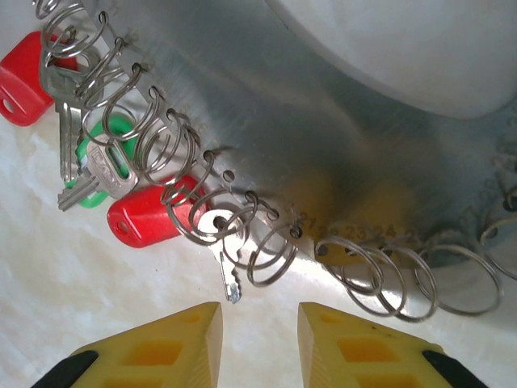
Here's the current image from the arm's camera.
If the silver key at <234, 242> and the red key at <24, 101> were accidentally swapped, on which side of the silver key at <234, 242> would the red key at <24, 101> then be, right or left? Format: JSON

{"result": "right"}

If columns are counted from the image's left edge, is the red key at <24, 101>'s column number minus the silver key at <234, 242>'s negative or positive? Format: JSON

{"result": "negative"}

